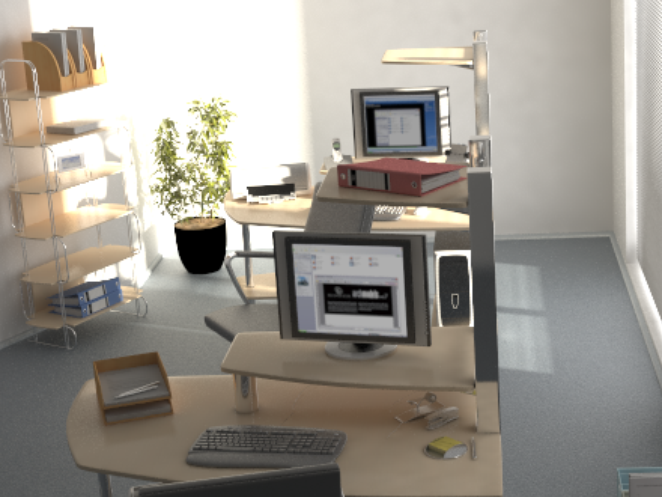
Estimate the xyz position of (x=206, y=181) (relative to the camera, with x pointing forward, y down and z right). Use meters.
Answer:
(8.27, -0.41, -0.76)

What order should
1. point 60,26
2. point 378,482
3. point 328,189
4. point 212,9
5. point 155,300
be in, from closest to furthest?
1. point 378,482
2. point 328,189
3. point 60,26
4. point 155,300
5. point 212,9

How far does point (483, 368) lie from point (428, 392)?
30 centimetres

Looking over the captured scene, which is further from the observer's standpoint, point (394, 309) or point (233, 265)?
point (233, 265)

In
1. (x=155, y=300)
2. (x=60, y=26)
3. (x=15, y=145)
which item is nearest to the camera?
(x=15, y=145)

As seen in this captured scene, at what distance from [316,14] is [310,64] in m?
0.32

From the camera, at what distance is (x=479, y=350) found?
13.4 ft

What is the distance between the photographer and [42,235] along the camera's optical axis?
719 centimetres

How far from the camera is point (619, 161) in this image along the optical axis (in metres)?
8.14

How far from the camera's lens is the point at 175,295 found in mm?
8098

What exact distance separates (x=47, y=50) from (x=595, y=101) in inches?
137

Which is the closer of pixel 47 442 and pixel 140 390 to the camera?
pixel 140 390

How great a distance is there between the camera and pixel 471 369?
4.24 m

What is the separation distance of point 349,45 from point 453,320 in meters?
2.49

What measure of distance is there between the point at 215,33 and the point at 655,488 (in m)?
4.87

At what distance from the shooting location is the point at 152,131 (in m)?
8.16

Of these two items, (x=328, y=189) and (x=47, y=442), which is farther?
(x=47, y=442)

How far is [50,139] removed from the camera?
7.14 metres

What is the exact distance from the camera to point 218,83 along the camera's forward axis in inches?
343

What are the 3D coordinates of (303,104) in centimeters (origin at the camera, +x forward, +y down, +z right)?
(868, -94, -18)

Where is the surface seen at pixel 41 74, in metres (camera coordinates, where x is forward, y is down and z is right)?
(7.13, -0.92, -1.53)

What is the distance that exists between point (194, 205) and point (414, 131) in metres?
2.40

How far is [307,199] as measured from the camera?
7.16 metres
